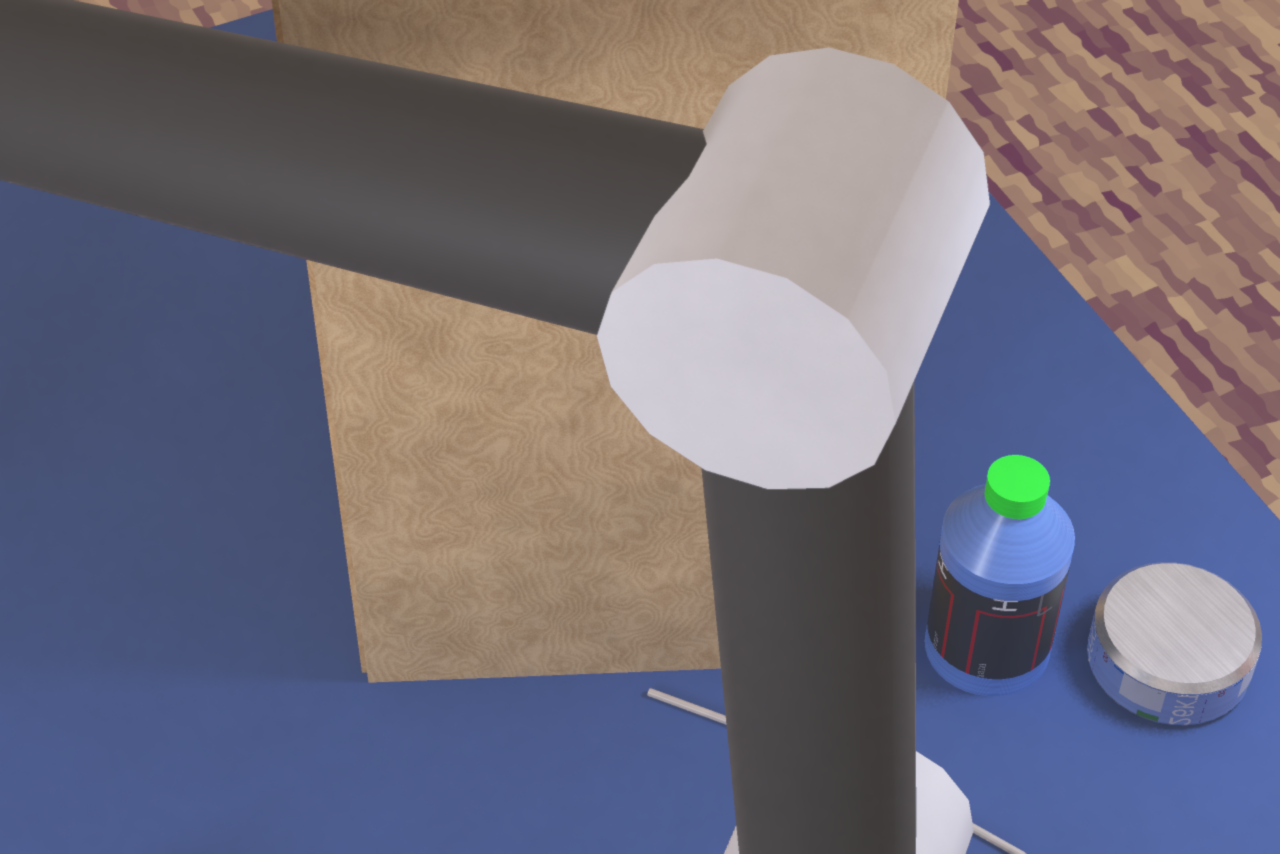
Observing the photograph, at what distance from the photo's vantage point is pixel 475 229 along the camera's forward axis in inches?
29.96

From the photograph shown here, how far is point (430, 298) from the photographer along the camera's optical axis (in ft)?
3.400

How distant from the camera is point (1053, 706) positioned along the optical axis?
1.233m

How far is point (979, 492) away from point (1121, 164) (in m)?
1.528

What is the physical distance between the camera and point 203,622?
4.154 ft

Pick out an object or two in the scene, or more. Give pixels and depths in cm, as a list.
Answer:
- bottle (999, 581): 116.8 cm

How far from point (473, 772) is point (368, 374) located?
24.1cm

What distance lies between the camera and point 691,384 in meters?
0.722

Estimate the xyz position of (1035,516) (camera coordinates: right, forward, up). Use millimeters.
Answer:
(192, 1164, -43)

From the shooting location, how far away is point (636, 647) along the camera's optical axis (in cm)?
123.1

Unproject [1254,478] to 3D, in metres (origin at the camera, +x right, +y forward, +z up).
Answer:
(0.597, 2.326, -0.050)

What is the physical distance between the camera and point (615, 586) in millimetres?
1192

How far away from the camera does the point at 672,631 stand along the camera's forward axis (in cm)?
122.2

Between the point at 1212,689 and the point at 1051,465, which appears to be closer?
the point at 1212,689

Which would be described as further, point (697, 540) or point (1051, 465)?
point (1051, 465)

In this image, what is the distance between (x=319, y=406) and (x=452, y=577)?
0.228 meters

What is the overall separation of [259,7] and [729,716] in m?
2.063

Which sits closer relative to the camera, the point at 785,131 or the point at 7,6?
the point at 785,131
